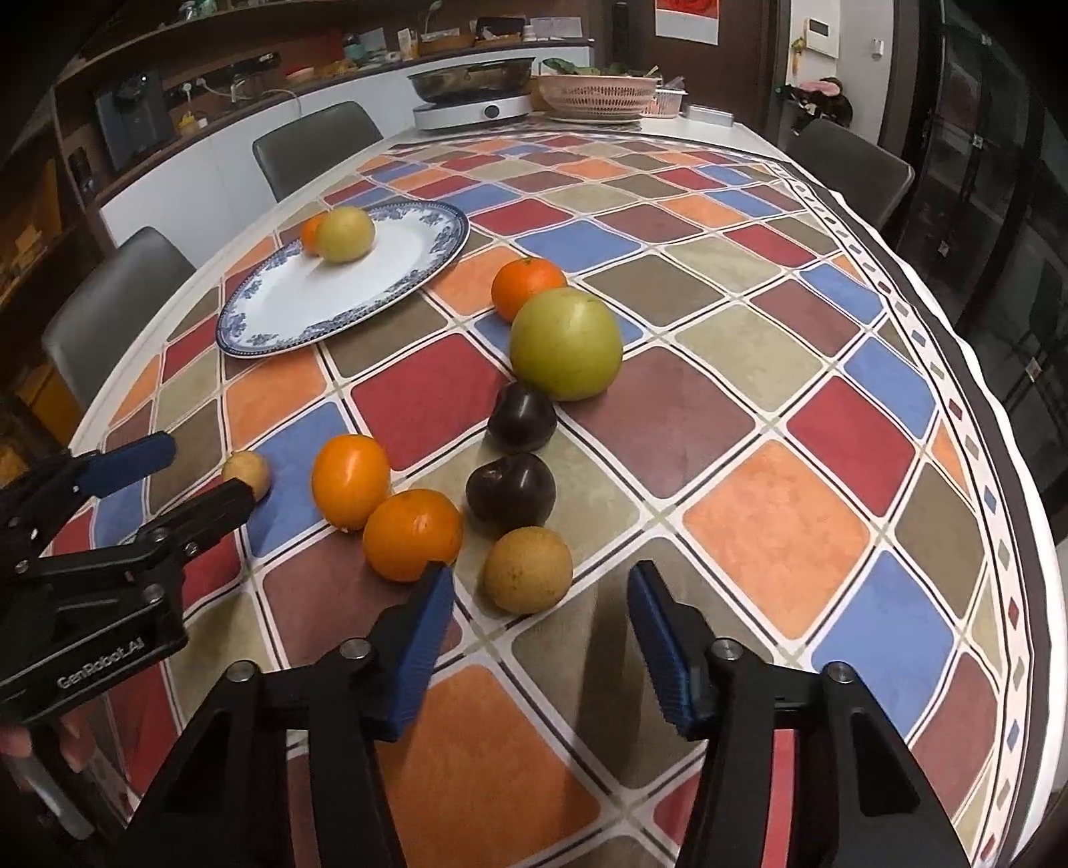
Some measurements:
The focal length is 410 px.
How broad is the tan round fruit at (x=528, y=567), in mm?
27
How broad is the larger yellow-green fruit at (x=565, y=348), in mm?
45
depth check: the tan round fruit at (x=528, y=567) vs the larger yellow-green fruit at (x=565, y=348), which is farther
larger yellow-green fruit
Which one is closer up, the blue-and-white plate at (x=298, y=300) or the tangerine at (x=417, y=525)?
tangerine
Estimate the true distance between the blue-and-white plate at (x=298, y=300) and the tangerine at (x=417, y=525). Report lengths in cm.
24.3
